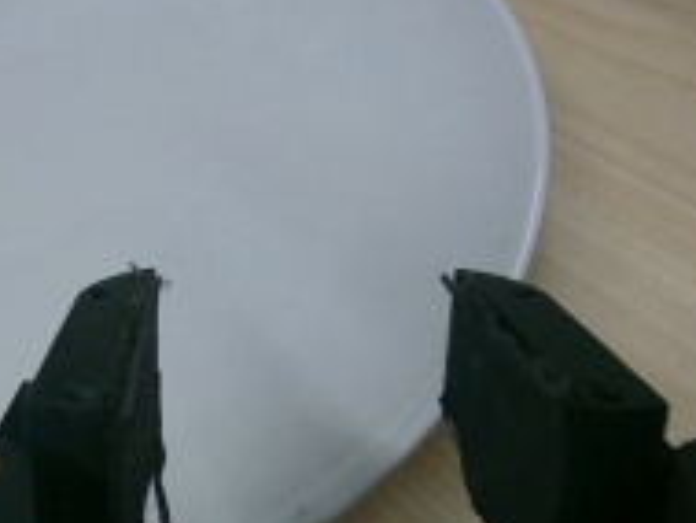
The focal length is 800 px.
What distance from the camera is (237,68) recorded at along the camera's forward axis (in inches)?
8.25

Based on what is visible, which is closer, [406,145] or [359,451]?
[359,451]

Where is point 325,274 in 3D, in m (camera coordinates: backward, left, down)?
(-0.171, 0.005, 0.003)

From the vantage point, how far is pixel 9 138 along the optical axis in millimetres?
210

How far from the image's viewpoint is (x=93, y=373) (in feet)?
0.245

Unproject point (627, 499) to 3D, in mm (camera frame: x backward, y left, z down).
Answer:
(-74, -24, 21)

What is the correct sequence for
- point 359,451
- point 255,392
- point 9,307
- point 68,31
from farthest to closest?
point 68,31 → point 9,307 → point 255,392 → point 359,451

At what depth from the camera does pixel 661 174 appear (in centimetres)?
17.9

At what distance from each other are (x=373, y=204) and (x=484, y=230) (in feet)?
0.099

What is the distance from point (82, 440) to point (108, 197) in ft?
0.441

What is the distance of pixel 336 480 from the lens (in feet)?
0.420

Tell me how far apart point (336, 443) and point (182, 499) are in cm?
3.0

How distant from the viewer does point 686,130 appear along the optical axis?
0.185 metres

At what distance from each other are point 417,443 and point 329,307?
0.044 metres

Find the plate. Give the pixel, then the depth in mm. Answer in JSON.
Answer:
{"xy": [138, 152], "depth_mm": 200}

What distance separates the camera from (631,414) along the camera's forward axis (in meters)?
0.072

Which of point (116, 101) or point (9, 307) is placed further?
point (116, 101)

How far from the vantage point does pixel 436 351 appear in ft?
0.469
